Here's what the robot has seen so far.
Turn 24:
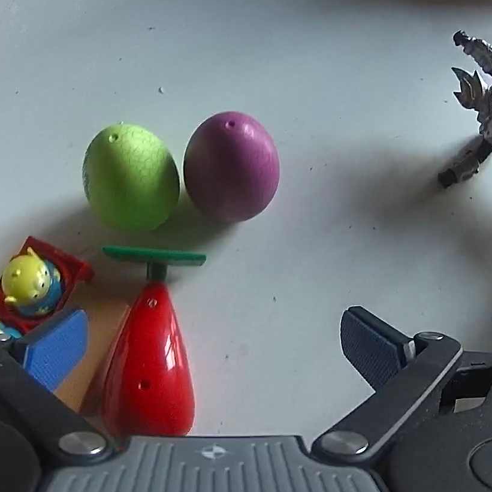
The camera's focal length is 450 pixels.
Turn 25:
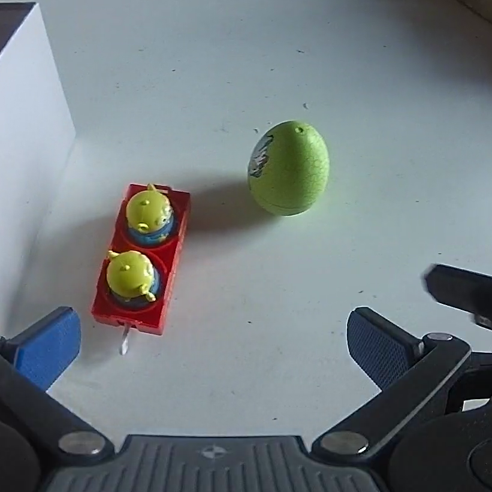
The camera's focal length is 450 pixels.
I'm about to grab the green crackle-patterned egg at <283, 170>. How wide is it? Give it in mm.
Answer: Approximately 47 millimeters.
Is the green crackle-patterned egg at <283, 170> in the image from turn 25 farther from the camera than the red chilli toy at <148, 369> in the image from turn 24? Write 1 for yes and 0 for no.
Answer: 1
